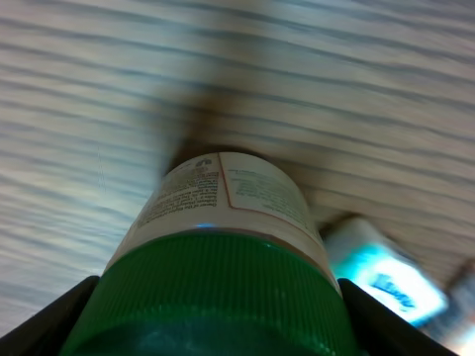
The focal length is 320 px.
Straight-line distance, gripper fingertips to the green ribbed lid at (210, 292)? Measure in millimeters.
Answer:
37 mm
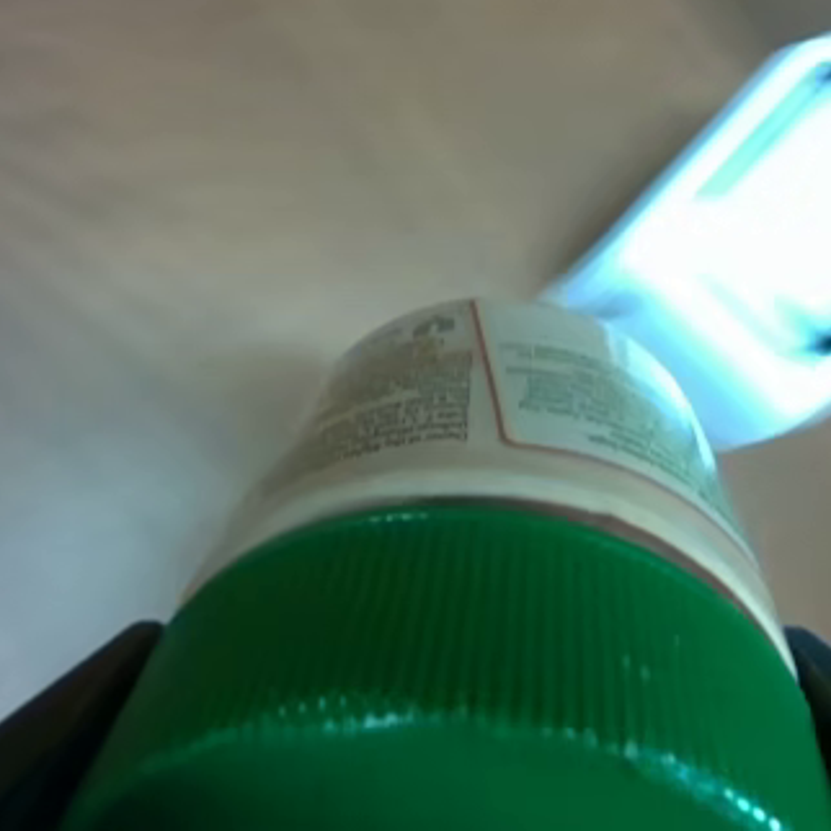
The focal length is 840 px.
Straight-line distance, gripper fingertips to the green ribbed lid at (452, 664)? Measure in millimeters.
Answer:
37 mm
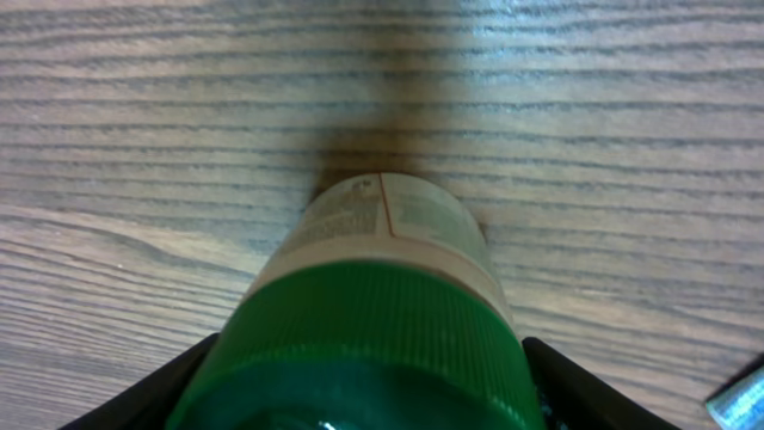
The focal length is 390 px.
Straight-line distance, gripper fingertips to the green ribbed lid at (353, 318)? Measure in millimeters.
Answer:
38 mm
